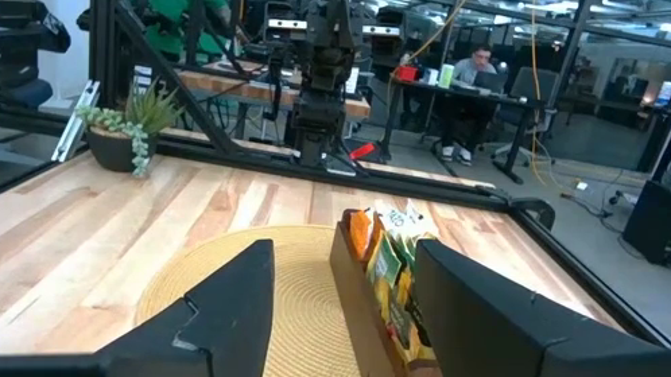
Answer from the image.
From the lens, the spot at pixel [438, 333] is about 9 cm away.
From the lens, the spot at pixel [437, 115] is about 461 cm away.
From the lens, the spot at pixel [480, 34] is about 469 cm away.
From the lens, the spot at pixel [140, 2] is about 181 cm away.
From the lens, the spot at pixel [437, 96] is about 451 cm away.
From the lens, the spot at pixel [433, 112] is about 460 cm away.
